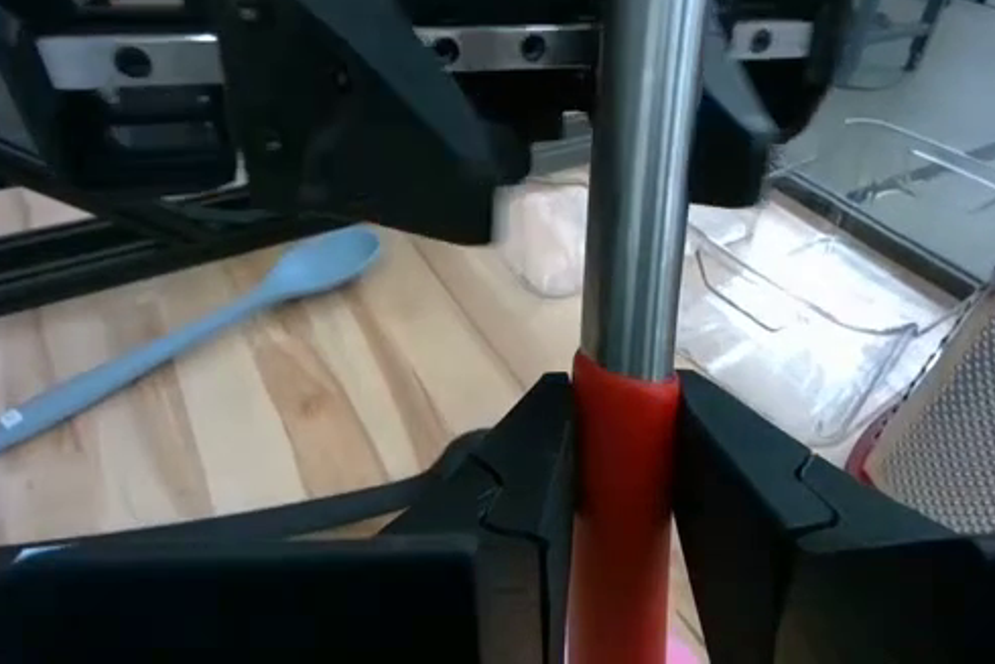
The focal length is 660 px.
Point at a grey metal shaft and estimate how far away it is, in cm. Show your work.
Location: (652, 116)
Endpoints: (594, 148), (687, 157)
Size in the image = √((687 − 594)² + (157 − 148)²) = 93 px
Physical size ≈ 1.3 cm
Distance from the camera = focal length × physical size ÷ size in the image = 660 × 1.3 ÷ 93 = 9.2 cm
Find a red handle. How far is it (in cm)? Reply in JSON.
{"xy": [628, 423], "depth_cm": 9.3}
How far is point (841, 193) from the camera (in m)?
0.627
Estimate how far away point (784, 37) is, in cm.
16.6
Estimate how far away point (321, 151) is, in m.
0.126
